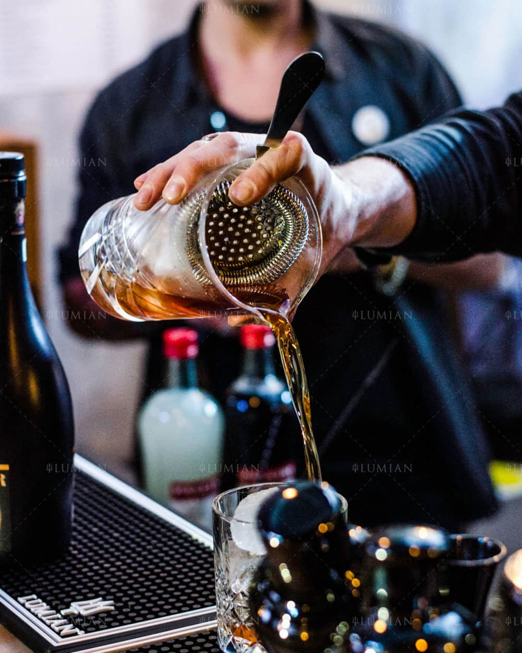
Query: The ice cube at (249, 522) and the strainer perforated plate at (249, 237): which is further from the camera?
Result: The strainer perforated plate
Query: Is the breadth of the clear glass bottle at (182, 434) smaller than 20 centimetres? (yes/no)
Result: Yes
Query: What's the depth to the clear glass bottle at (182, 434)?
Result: Approximately 123.8 centimetres
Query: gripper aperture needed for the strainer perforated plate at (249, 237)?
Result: Approximately 7.3 centimetres
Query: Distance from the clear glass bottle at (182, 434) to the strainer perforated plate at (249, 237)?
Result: Approximately 40.4 centimetres
